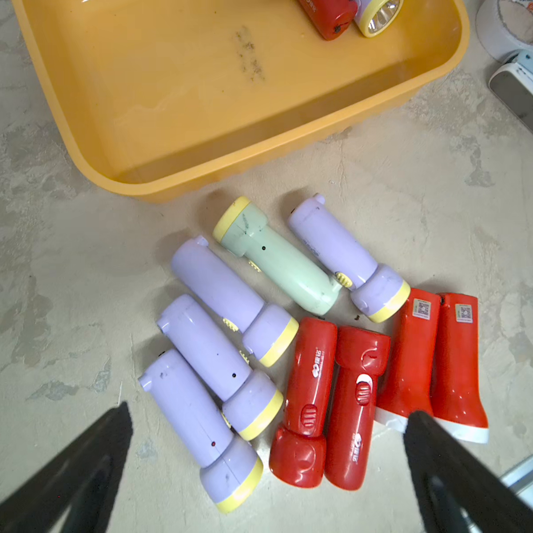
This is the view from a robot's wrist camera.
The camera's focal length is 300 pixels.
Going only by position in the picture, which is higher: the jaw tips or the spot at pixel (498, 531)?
the jaw tips

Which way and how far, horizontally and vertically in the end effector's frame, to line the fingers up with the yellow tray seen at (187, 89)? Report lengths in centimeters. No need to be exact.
8 centimeters left; 9 centimeters up

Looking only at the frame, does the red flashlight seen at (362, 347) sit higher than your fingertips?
yes

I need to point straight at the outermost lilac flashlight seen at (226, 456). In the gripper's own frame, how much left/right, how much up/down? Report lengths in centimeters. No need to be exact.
3 centimeters left; 14 centimeters down

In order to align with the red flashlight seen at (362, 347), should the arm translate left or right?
right

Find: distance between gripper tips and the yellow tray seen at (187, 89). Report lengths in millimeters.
306 millimeters

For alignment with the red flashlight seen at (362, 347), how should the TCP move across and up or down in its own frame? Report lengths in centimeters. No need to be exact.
7 centimeters right; 8 centimeters down

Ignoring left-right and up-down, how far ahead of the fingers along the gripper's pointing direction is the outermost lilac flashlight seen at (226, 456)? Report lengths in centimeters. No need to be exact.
8 centimeters

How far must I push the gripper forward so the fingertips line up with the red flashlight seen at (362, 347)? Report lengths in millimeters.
126 millimeters

